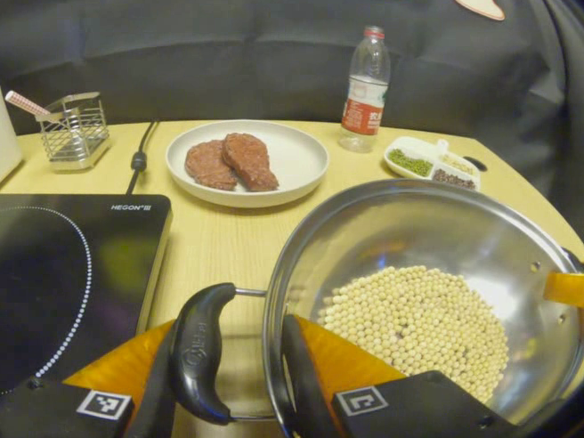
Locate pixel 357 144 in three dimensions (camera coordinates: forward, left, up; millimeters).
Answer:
(457, -114, 138)

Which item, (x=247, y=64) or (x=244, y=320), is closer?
(x=244, y=320)

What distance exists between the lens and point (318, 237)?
193 mm

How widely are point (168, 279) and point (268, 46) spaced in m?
0.494

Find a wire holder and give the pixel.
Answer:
[76, 128]

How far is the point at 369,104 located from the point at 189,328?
0.429m

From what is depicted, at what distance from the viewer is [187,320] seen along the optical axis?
0.118 metres

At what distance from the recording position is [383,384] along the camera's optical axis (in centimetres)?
7.9

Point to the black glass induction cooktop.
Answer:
(14, 304)

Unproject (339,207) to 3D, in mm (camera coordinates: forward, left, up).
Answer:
(202, -34, 9)

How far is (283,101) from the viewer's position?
21.16 inches

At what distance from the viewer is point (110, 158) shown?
0.374 meters

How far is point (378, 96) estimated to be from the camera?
403 millimetres

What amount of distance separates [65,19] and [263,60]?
424 millimetres

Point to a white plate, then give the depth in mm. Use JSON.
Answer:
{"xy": [298, 159], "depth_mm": 409}

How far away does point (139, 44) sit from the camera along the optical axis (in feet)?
1.255

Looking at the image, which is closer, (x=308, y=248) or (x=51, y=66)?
(x=308, y=248)

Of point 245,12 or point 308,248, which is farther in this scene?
point 245,12

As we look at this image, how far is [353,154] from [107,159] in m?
0.406

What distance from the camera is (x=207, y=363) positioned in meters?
0.101

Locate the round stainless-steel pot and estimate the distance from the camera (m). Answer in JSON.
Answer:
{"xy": [425, 294], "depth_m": 0.236}
